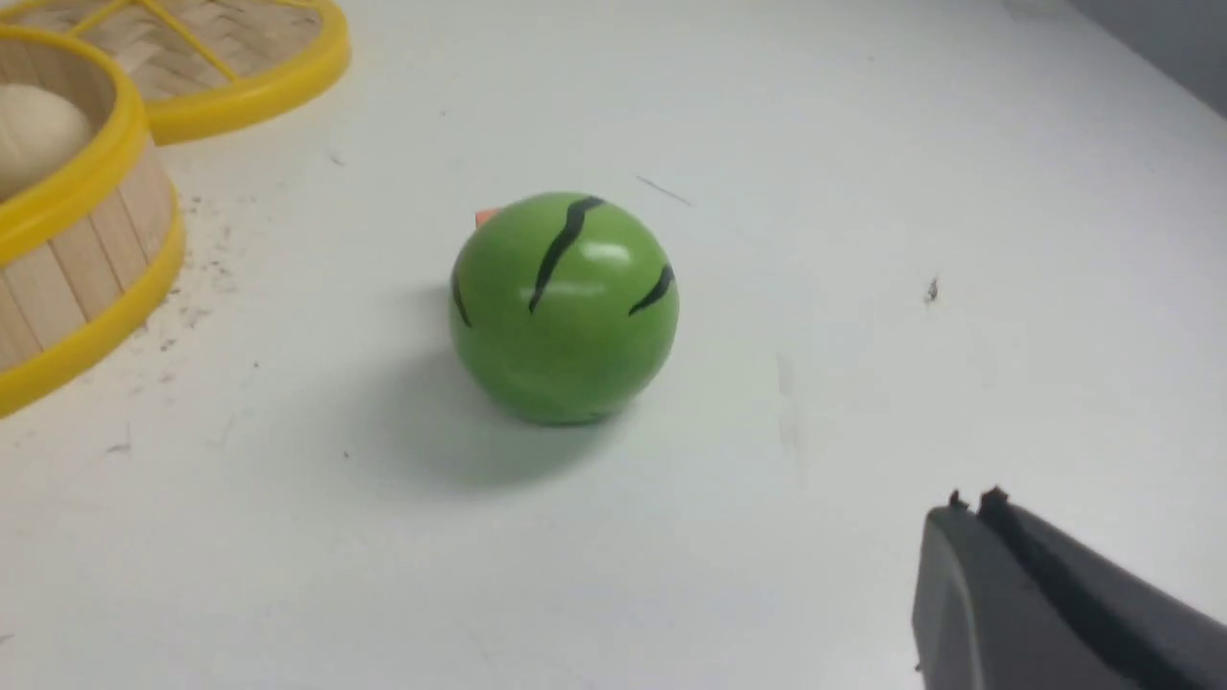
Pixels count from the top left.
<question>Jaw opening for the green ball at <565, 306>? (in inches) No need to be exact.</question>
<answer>3</answer>
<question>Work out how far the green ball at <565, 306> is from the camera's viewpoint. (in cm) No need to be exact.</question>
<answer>25</answer>
